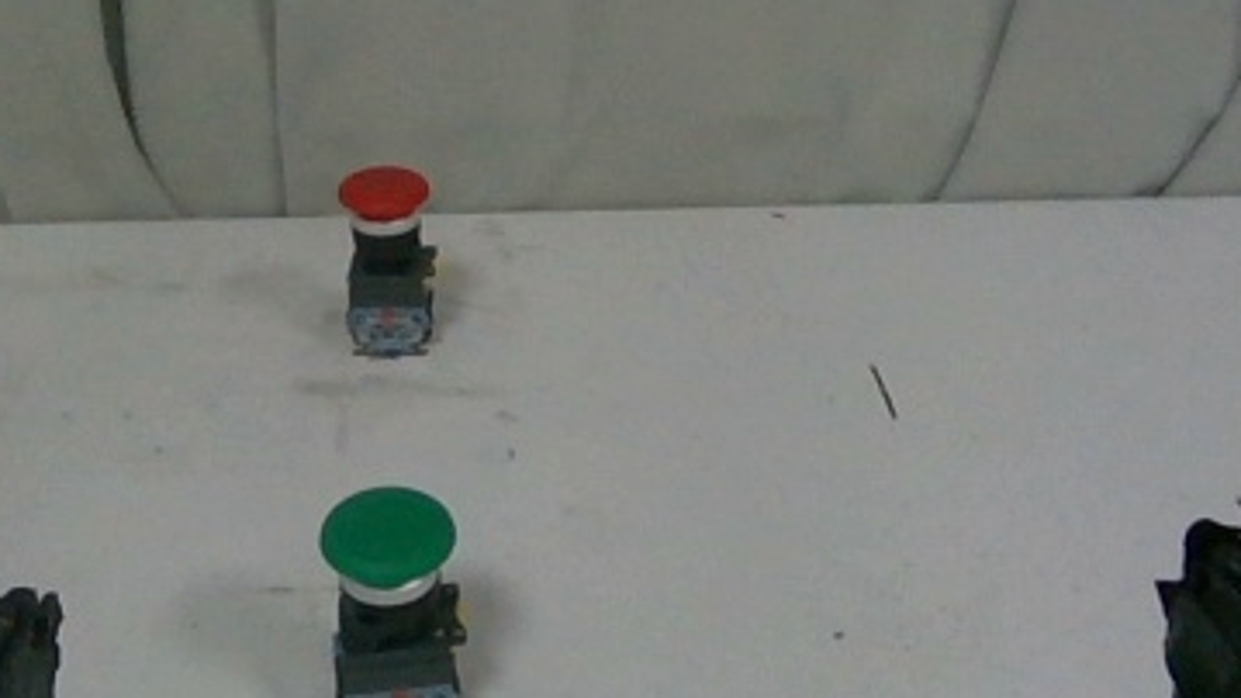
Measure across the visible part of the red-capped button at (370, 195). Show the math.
Real size ~ 3.5 cm
Endpoints: (340, 195), (426, 195)
Size in the image = 426 - 340 = 86 px
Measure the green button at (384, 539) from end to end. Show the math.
Real size ~ 3.6 cm
Endpoints: (323, 539), (454, 539)
Size in the image = 454 - 323 = 131 px
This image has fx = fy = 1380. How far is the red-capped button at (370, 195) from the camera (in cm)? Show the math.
Distance from the camera = focal length * real size / size in the image = 1380 * 3.5 / 86 = 56.2 cm
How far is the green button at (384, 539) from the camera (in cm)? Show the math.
Distance from the camera = focal length * real size / size in the image = 1380 * 3.6 / 131 = 37.9 cm
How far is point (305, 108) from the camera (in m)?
0.658
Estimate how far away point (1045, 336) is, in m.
0.598
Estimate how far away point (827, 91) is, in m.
0.658
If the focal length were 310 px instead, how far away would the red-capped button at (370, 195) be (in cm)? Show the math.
Distance from the camera = focal length * real size / size in the image = 310 * 3.5 / 86 = 12.6 cm
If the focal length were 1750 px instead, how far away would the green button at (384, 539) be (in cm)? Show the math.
Distance from the camera = focal length * real size / size in the image = 1750 * 3.6 / 131 = 48.1 cm
